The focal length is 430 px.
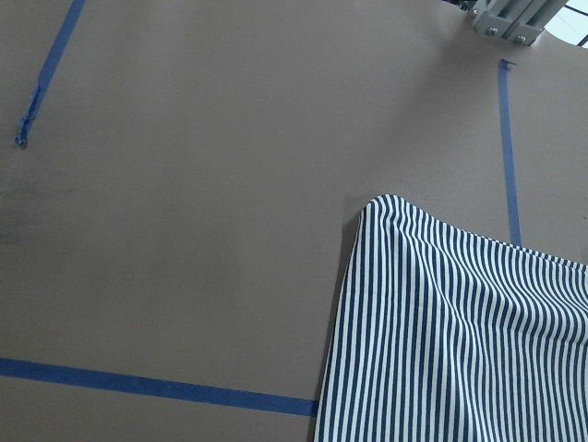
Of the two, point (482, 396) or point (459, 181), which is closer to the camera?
point (482, 396)

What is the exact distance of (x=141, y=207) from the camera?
30.8 cm

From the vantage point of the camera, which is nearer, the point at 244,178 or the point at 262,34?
the point at 244,178

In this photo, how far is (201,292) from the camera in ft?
0.965

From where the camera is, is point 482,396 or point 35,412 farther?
point 482,396

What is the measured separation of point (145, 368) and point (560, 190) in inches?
14.87

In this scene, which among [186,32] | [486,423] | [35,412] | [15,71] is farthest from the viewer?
[186,32]

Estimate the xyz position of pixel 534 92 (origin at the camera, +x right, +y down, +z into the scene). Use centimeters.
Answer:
(24.2, -13.0, 43.2)

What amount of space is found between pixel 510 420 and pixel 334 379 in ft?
0.436

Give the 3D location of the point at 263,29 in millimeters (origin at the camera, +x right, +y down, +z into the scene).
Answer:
(-28, -175, 393)

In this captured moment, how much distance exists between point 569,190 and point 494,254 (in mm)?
114

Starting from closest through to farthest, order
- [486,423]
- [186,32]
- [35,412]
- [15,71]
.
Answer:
[35,412]
[486,423]
[15,71]
[186,32]

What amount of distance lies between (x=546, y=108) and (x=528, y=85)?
0.030 meters

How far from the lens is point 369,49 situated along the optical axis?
1.343 feet

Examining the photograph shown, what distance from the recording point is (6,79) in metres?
0.325

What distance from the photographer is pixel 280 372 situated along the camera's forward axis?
0.935 feet

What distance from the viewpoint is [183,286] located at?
293 mm

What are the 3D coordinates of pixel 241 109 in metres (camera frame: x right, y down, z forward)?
(-0.044, -0.092, 0.356)

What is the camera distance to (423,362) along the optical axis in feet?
1.000

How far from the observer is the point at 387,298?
1.037ft

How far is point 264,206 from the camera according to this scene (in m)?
0.328

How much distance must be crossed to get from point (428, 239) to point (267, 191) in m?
0.135

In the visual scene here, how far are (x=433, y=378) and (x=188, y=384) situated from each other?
0.548 feet
